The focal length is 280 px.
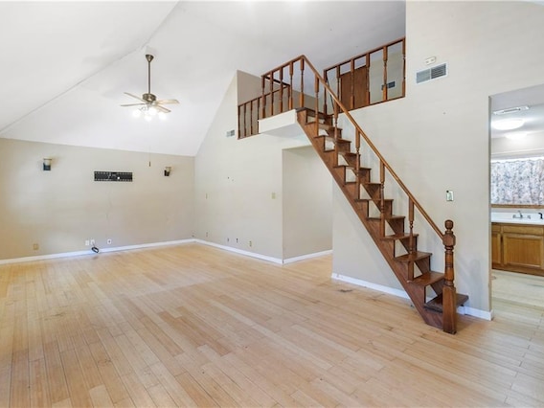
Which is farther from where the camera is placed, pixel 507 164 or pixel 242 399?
pixel 507 164

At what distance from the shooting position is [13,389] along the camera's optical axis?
6.92ft

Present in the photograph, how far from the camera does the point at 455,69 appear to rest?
10.4 feet

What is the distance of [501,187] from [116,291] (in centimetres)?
701

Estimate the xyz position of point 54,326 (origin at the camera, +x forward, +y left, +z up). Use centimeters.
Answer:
(315, 241, -135)

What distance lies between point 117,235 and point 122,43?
192 inches

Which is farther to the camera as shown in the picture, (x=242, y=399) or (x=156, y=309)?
(x=156, y=309)

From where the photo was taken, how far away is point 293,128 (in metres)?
4.68

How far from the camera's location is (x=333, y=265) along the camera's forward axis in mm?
4632

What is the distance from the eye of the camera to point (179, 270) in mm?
5404

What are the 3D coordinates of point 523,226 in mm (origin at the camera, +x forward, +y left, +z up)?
(4458, -4203, -376)

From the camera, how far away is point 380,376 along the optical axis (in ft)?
6.93

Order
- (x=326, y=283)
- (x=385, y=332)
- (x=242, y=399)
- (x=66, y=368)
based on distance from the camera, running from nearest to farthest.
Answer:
(x=242, y=399), (x=66, y=368), (x=385, y=332), (x=326, y=283)

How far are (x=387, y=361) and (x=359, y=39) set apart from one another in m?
5.58

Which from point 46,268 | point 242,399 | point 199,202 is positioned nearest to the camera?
point 242,399

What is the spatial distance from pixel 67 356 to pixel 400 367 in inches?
114

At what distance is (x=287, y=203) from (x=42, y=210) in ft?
18.4

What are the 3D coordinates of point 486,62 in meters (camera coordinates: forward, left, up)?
(2.95, -2.36, 1.55)

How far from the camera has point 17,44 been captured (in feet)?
9.59

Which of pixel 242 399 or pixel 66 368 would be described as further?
pixel 66 368

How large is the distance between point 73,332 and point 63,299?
4.26ft

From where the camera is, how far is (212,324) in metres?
3.11

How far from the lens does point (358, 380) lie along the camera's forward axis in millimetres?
2078
